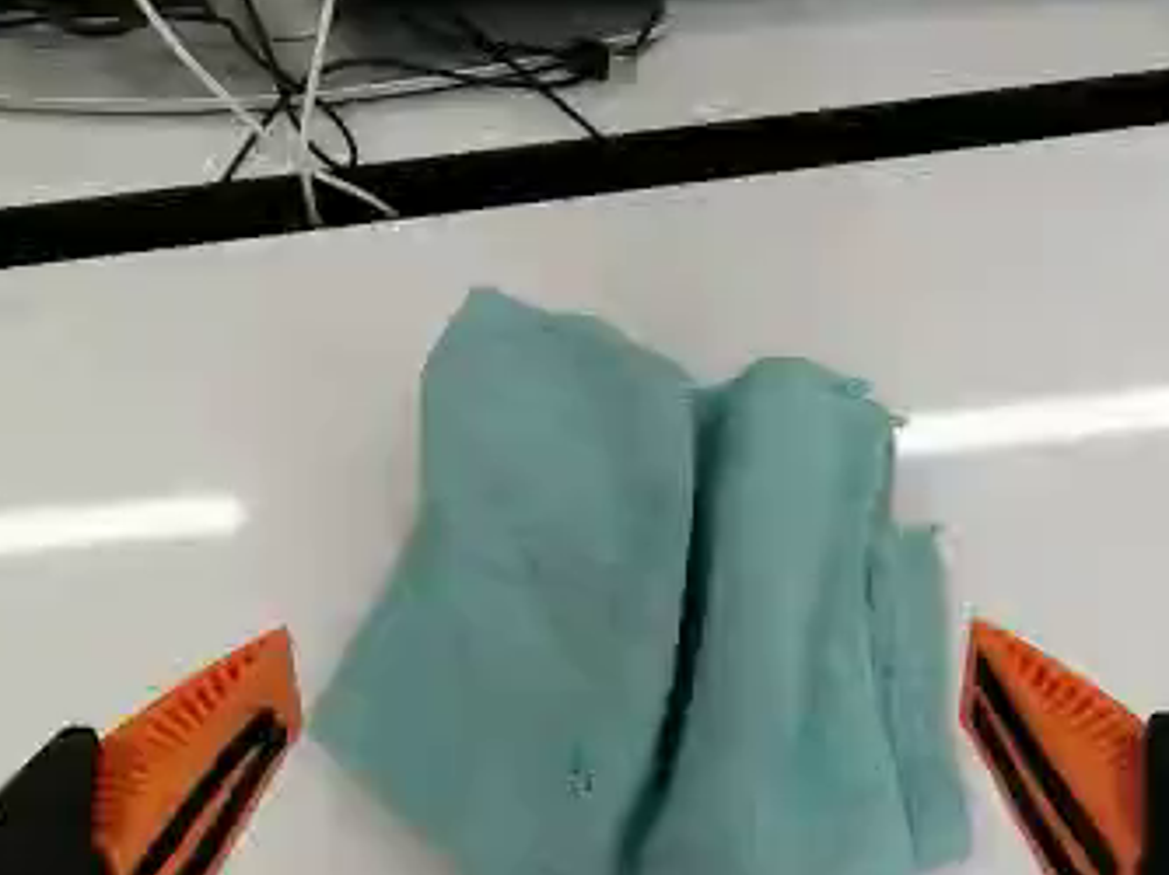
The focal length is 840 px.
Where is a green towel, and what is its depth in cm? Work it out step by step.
Position in the image: (645, 687)
Endpoints: (395, 570), (953, 746)
Size in pixels = √((953 - 395)² + (746 - 570)²) = 585 px
Real size ≈ 20.3 cm
Depth = focal length · real size / size in pixels = 840 · 20.3 / 585 = 29.1 cm
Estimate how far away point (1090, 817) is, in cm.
12.9
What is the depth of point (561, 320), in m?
0.29
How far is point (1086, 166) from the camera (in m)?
0.37
